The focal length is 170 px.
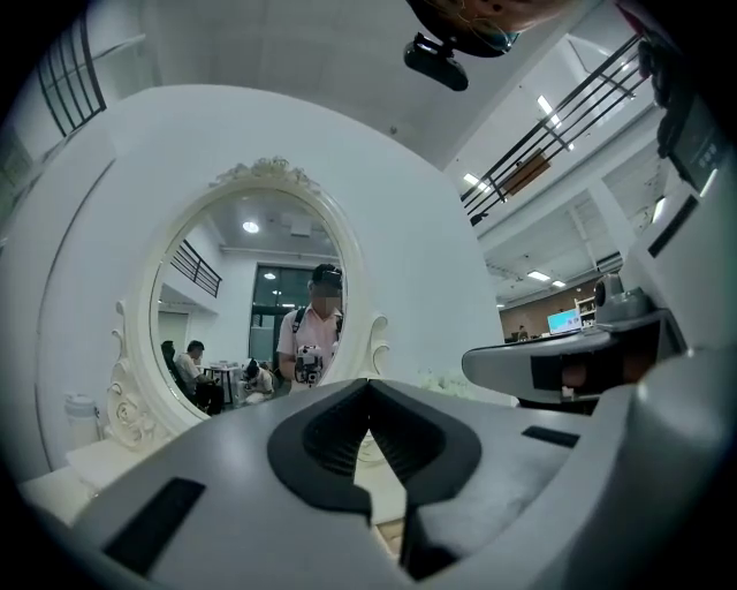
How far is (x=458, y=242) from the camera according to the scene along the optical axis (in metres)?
0.709

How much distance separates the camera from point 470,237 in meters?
0.783

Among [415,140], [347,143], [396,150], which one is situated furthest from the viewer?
[415,140]

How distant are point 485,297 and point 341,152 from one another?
857mm

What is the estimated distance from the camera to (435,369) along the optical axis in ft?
1.419

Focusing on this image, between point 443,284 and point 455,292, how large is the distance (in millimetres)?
60

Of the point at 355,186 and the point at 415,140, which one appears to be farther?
the point at 415,140

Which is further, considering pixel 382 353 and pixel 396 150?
pixel 396 150

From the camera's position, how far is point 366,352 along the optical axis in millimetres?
343

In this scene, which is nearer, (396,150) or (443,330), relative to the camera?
(443,330)

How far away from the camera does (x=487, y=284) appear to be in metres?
0.710

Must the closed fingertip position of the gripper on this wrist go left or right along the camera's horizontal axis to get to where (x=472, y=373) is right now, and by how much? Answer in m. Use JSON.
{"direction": "right", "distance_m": 0.080}

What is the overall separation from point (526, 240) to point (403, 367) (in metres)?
3.470

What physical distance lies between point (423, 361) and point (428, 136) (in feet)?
16.775

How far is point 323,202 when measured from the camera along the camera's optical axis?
41.9 cm

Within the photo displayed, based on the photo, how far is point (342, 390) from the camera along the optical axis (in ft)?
0.306

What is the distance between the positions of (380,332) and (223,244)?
454mm

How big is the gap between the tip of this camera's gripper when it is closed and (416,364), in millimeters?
345

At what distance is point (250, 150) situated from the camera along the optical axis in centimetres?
42.3

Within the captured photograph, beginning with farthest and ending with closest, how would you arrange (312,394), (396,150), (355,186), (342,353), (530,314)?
(530,314) → (396,150) → (355,186) → (342,353) → (312,394)

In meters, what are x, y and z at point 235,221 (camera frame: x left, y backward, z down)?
(0.364, -0.386, -0.198)

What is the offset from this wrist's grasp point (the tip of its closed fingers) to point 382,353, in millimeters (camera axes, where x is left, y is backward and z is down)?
(-21, -243, 70)

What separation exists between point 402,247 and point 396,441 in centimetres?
51.9

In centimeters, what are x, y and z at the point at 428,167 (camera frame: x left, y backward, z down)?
(-37.0, -90.9, -78.6)

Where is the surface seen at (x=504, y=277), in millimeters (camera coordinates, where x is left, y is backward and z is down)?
(-3264, -3559, -412)

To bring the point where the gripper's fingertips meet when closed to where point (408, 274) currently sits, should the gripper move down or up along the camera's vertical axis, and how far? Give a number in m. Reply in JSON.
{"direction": "up", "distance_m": 0.111}

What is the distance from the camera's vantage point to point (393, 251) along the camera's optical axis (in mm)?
509
